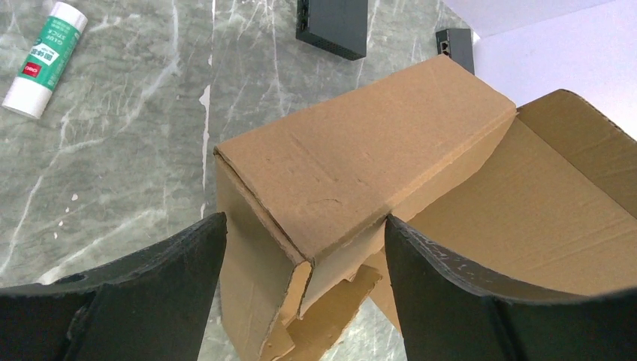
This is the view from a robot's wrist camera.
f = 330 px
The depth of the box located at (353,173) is 0.137 metres.
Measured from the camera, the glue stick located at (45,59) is 0.214 metres away.
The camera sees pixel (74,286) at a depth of 0.069 metres.
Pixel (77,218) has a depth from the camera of 0.244 metres.
